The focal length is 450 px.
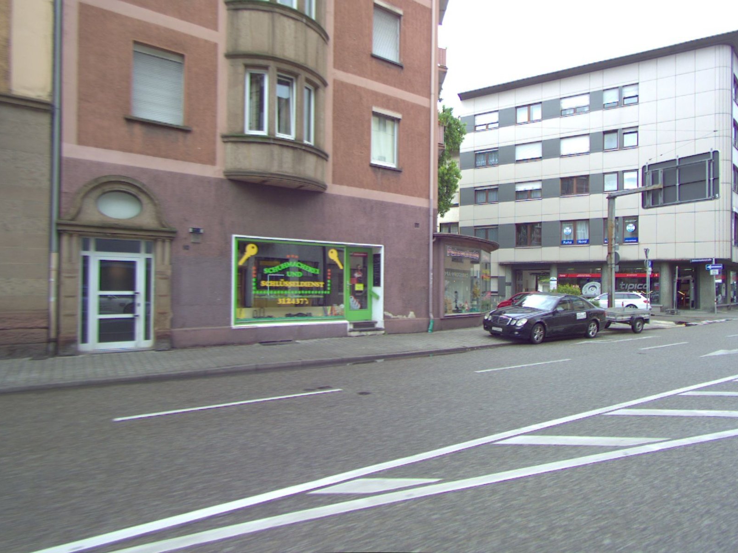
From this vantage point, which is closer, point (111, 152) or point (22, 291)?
point (22, 291)

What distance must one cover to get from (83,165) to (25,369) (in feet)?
13.6

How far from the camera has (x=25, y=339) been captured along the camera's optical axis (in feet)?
30.1

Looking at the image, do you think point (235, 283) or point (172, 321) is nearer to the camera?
point (172, 321)

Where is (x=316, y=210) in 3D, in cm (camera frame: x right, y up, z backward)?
(-147, 176, -1274)

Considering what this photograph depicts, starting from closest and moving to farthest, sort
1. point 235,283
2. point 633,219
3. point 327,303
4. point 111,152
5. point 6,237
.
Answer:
point 6,237 → point 111,152 → point 235,283 → point 327,303 → point 633,219

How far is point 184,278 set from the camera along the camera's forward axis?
10872mm

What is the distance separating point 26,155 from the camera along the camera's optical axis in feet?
30.4

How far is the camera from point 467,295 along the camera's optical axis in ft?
63.8

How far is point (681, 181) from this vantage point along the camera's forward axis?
58.6 ft

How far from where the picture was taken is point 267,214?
12.0 m

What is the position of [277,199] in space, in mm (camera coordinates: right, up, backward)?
(-2411, 1965, -12100)

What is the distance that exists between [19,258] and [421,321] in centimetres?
1046

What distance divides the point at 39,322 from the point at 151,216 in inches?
119

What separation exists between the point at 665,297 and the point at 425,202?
25.8 meters

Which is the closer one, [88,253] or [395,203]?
[88,253]

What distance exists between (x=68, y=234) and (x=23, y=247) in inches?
31.8

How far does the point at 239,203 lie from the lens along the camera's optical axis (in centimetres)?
1161

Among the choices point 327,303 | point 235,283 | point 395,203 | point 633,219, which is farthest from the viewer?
point 633,219

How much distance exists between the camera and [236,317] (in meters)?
11.5

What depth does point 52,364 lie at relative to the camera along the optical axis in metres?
8.49

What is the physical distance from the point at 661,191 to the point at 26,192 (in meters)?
21.1

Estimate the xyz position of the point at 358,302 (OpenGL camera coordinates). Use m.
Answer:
(-0.34, -0.81, -14.53)
